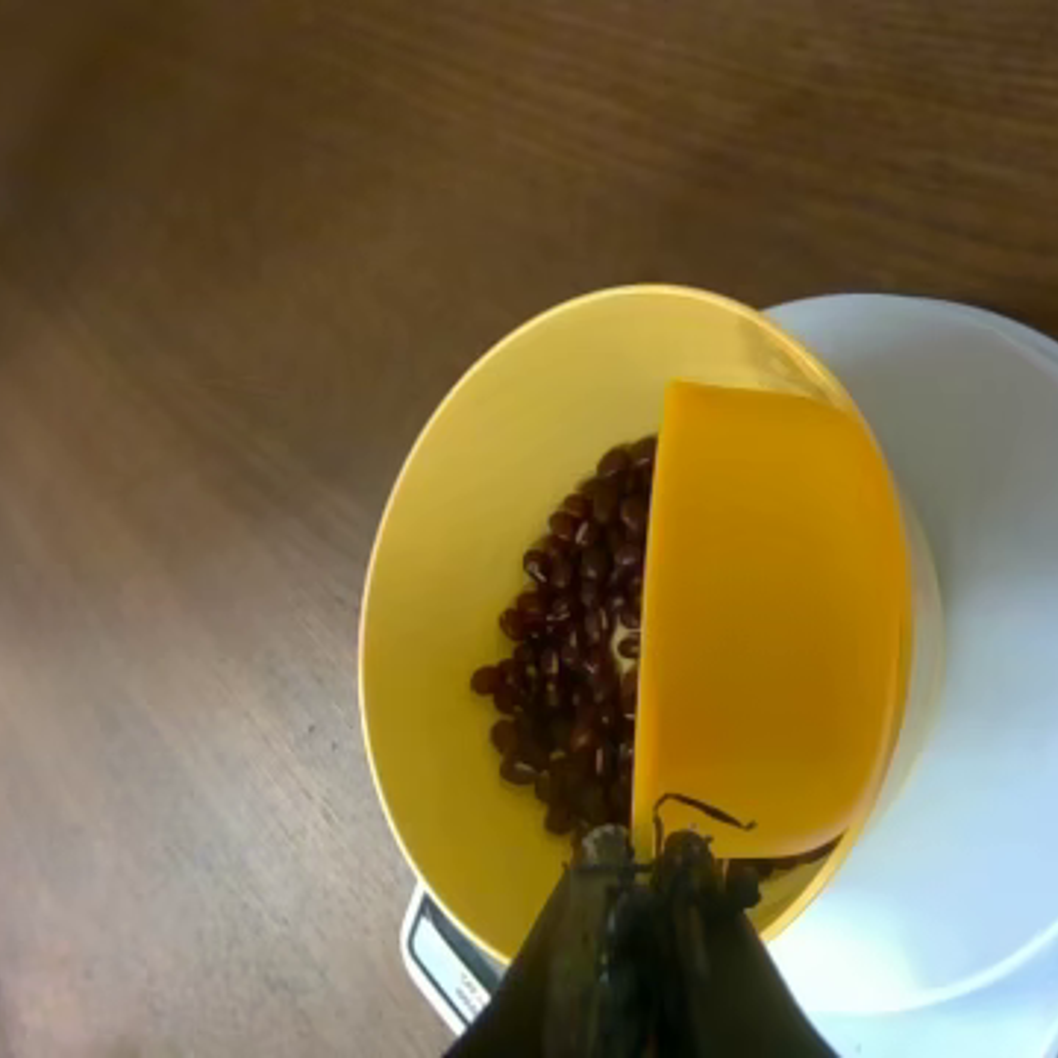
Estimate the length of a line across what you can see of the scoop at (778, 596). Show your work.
True span ≈ 6.1 cm
Opposite edges: (763, 857), (790, 394)
Apparent span = sqrt((790 - 763)^2 + (857 - 394)^2) = 464 px
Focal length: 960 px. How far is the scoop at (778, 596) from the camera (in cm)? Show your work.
Distance = focal length * true span / apparent span = 960 * 6.1 / 464 = 12.6 cm
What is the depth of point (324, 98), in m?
0.398
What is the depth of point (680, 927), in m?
0.071
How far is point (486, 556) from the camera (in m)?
0.207
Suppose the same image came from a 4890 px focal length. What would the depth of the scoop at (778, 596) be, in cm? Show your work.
Distance = focal length * true span / apparent span = 4890 * 6.1 / 464 = 64.3 cm
